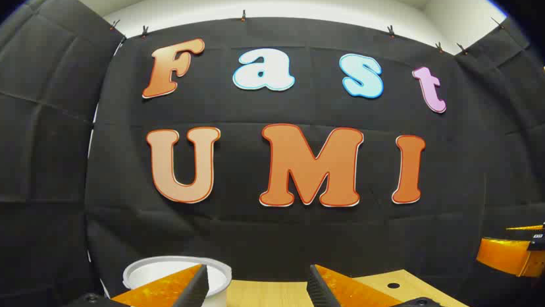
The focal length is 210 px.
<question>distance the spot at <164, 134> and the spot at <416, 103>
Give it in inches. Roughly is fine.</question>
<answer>31 inches.</answer>
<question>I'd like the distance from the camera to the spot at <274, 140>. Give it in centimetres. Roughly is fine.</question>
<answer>53 centimetres.</answer>
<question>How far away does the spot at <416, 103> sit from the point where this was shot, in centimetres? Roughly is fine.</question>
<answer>56 centimetres.</answer>
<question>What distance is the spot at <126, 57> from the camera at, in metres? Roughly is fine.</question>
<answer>0.57 metres.</answer>
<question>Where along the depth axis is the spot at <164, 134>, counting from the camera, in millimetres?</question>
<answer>525 millimetres.</answer>
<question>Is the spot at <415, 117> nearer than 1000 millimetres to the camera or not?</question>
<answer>Yep.</answer>
